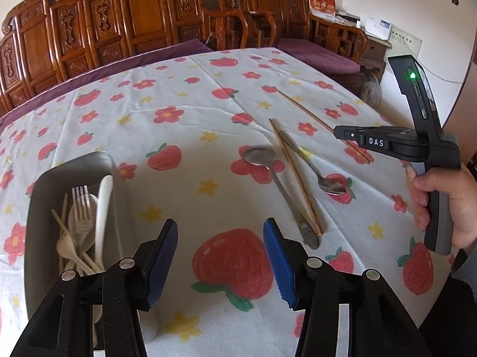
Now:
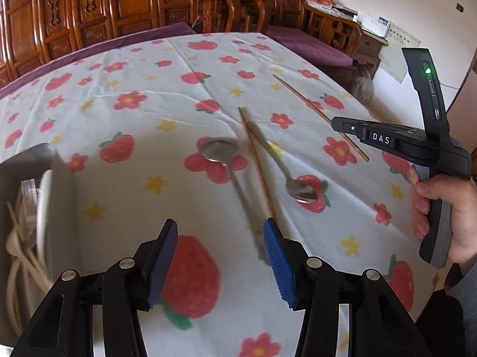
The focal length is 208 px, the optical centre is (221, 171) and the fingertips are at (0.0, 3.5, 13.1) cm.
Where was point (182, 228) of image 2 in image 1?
[237, 223]
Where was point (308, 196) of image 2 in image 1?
[338, 190]
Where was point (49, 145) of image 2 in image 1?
[101, 153]
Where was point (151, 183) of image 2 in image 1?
[203, 187]
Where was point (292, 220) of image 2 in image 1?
[327, 211]
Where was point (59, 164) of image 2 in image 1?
[115, 170]
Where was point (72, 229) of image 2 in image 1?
[131, 230]
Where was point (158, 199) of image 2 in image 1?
[212, 200]
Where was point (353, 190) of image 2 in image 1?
[373, 184]
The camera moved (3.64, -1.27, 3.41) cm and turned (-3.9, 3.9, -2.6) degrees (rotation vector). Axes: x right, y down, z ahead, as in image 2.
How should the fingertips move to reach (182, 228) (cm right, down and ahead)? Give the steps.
Same point in image 1: (237, 223)
Lens distortion: small
With the camera's turn undone = (237, 223) rotated by (3.9, -3.9, 2.6) degrees = (221, 208)
Disparity in x = 221 − 182 = 39 px
Pixels from centre = 221 − 221 = 0 px
Depth = (focal length × move right − pixels from centre × move ahead) ÷ disparity = (208 × 3.64 − 0 × 3.41) ÷ 39 = (757.12 − 0) ÷ 39 = 757.12 ÷ 39 = 19.4 cm
Right of the camera ≈ -3.7 cm
Down from the camera ≈ 5.6 cm
From the fingertips = (right, down, depth) − fingertips = (-3.7, 5.6, 19.4) − (0.0, 3.5, 13.1) = (-3.7, 2.1, 6.3) cm
Would the fingertips close on that exact spot? no
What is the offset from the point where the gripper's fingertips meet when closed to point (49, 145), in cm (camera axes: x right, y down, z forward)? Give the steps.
Same point in image 1: (101, 153)
Lens distortion: too large to triangulate
Depth ≈ 16.7 cm
Right of the camera ≈ -18.7 cm
Down from the camera ≈ -2.9 cm
From the fingertips = (right, down, depth) − fingertips = (-18.7, -2.9, 16.7) − (0.0, 3.5, 13.1) = (-18.7, -6.4, 3.6) cm
Would the fingertips close on that exact spot? no
